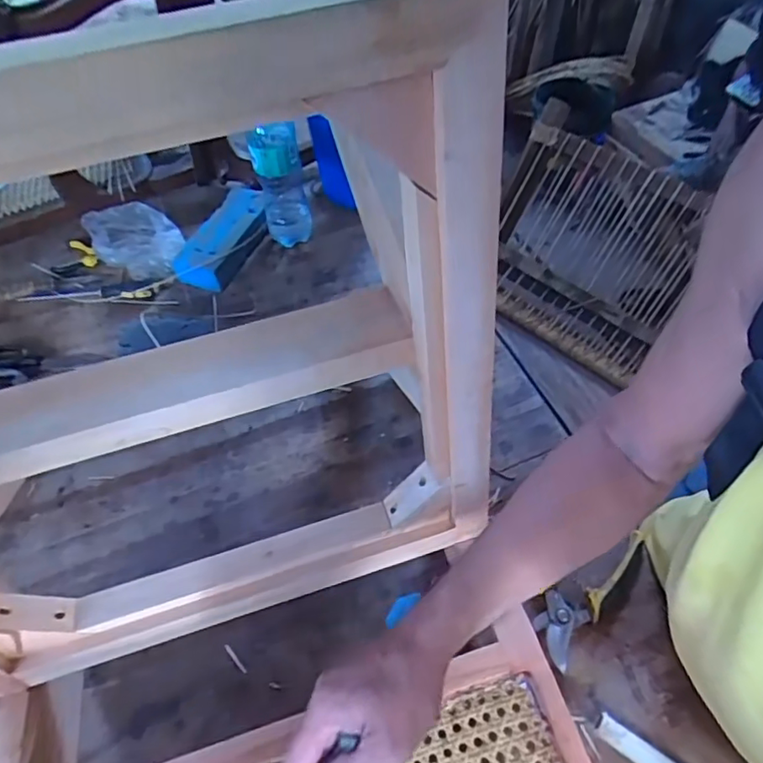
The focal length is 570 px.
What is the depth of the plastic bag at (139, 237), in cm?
96.8
